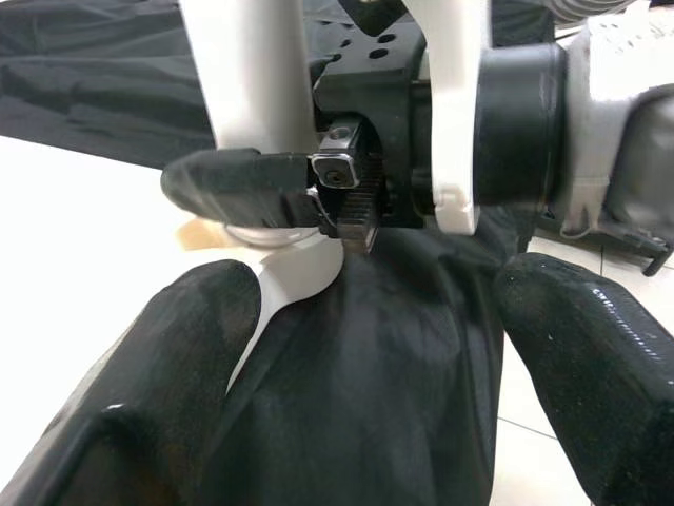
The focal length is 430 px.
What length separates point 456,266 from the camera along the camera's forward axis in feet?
0.602

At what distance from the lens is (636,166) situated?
0.285 ft

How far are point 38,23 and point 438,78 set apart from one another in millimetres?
444

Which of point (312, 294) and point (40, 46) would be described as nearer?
point (312, 294)

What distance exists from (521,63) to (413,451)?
0.372ft

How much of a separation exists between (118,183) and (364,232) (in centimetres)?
14.5

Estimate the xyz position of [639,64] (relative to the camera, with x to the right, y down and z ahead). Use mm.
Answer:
(59, -36, 82)

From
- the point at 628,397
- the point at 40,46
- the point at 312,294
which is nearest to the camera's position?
the point at 628,397

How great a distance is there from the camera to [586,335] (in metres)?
0.068

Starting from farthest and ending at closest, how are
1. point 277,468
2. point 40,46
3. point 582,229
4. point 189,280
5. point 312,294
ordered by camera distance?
point 40,46 > point 312,294 > point 277,468 > point 582,229 > point 189,280

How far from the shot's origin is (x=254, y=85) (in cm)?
12.9

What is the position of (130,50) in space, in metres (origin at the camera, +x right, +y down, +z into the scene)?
(-0.171, -0.165, 0.349)

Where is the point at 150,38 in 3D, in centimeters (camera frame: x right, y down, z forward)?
(-16.3, -18.4, 36.9)

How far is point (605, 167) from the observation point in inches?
3.57

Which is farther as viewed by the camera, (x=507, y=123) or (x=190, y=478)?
(x=507, y=123)

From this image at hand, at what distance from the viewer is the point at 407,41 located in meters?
0.110

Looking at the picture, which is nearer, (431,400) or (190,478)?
(190,478)

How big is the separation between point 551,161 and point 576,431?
0.058 metres

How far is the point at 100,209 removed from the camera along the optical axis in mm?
191

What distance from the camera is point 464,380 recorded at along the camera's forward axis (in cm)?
15.3

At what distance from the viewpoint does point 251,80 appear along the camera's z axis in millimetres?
128

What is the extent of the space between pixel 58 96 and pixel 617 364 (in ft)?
1.116

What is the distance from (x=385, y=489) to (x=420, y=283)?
8.1cm
